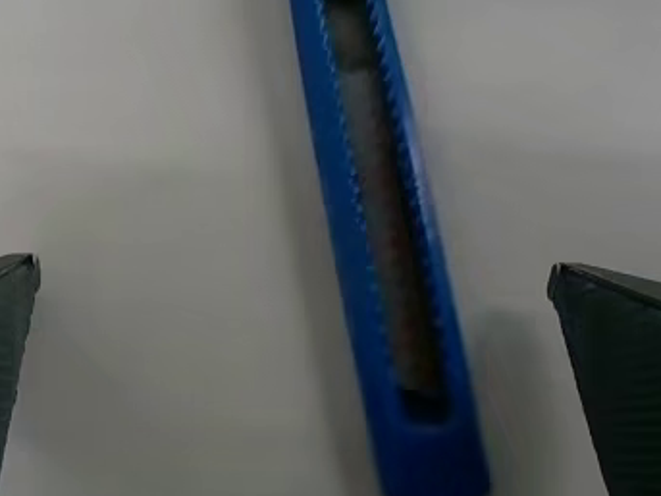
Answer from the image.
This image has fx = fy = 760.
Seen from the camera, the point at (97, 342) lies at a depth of 104 mm.
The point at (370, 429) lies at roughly 103 mm from the camera.
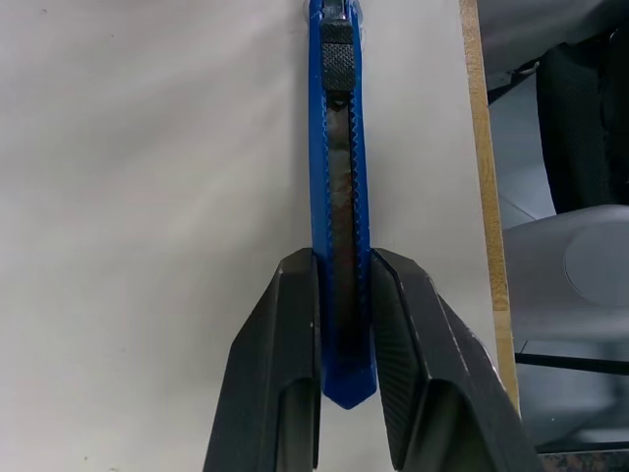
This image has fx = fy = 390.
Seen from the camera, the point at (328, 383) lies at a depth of 89 mm.
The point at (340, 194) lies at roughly 97 mm from the camera.
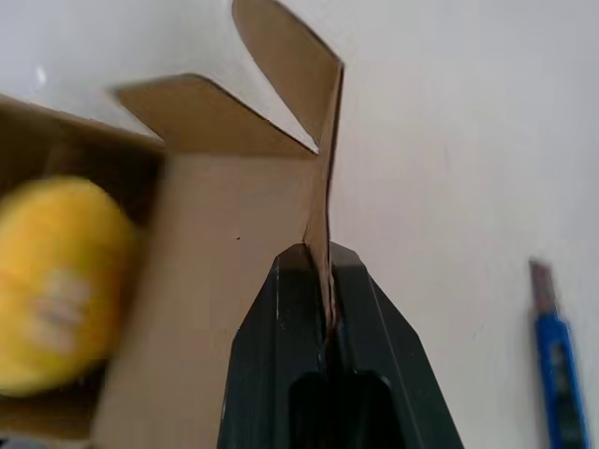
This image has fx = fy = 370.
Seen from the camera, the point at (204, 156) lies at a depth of 156 mm.
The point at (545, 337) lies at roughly 172 mm from the camera.
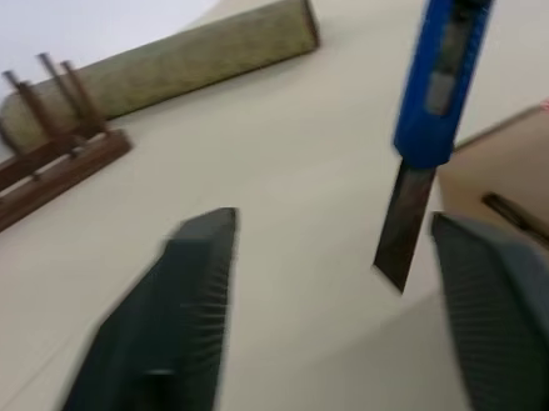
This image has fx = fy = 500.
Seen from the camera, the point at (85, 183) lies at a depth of 433 mm.
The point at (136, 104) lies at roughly 542 mm from the camera.
